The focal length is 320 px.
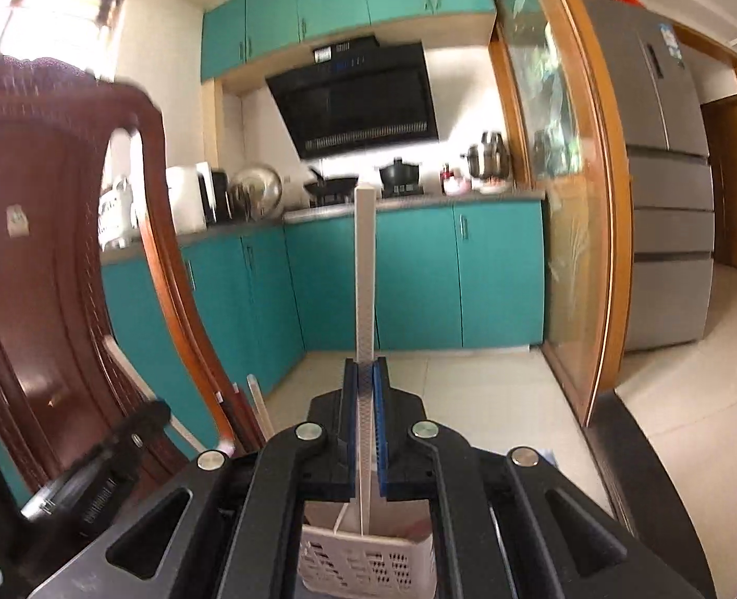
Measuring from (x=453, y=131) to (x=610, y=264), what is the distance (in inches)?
53.64

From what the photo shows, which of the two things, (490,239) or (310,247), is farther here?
(310,247)

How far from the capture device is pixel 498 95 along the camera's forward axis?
5.164ft

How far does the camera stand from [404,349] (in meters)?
1.651

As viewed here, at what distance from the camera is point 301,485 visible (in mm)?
67

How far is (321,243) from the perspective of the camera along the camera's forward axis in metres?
1.560

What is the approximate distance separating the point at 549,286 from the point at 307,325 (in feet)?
4.130

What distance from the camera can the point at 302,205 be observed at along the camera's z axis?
191.2cm

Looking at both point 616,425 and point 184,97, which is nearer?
point 616,425

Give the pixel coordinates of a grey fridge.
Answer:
(669, 183)

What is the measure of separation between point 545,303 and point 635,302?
475 mm

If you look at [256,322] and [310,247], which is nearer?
[256,322]

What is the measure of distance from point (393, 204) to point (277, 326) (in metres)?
0.791

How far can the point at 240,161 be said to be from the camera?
6.424ft

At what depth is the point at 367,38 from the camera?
137.0 cm

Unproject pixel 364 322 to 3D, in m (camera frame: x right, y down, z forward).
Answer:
(-0.001, 0.008, 0.114)

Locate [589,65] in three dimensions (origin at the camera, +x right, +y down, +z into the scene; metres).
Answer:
(0.649, -0.672, 0.573)

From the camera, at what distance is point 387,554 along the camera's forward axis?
165 millimetres
